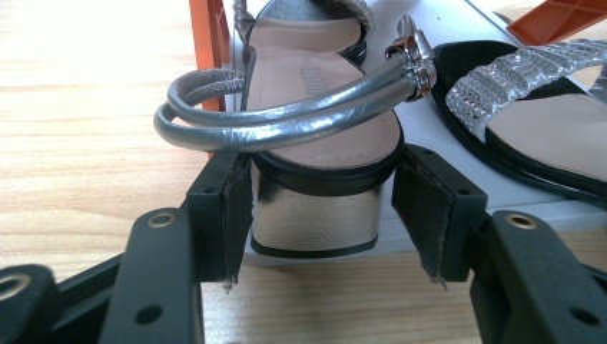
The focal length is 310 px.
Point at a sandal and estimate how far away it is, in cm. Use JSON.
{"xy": [536, 136], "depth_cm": 16.6}
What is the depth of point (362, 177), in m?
0.089
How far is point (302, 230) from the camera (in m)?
0.098
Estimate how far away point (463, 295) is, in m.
0.128
